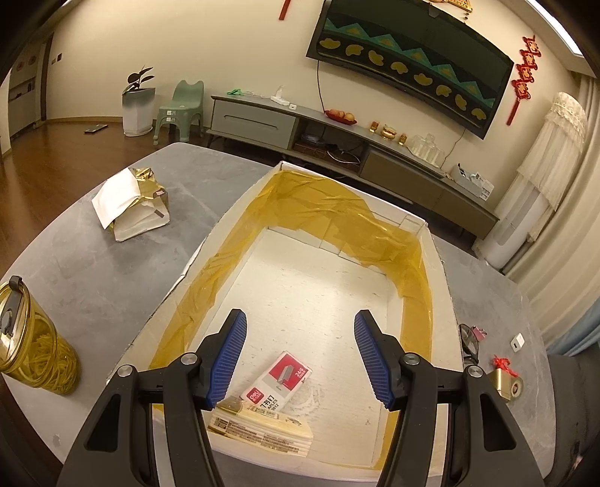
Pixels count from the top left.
[request] Give a pixel on the flat cream booklet-like pack, and its distance along the optical axis in inches.
[reply] (x=263, y=425), 5.0 inches
[request] Give a pixel on the red-and-white staple packet, and its distance along the optical axis in inches.
[reply] (x=279, y=378), 7.9 inches
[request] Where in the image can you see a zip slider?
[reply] not found
